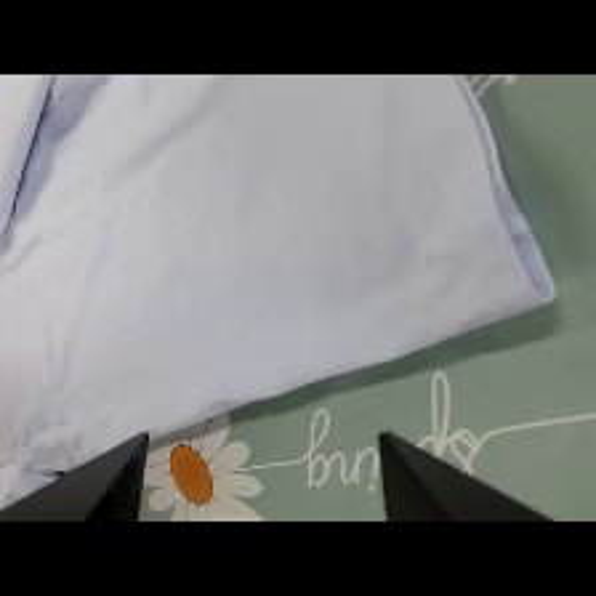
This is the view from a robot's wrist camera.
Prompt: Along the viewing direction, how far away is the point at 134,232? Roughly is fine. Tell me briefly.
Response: 36 cm from the camera.

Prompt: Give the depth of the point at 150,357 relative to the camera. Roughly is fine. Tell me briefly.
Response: It's about 38 cm away.

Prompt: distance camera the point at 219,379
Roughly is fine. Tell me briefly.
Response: Close to 34 cm.

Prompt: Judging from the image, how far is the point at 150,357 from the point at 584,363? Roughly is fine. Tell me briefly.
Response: Straight line: 24 cm.

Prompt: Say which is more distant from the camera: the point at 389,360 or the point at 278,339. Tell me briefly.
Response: The point at 278,339, it's more distant.

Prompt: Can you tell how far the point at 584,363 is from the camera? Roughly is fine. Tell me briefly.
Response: It's 21 cm away.

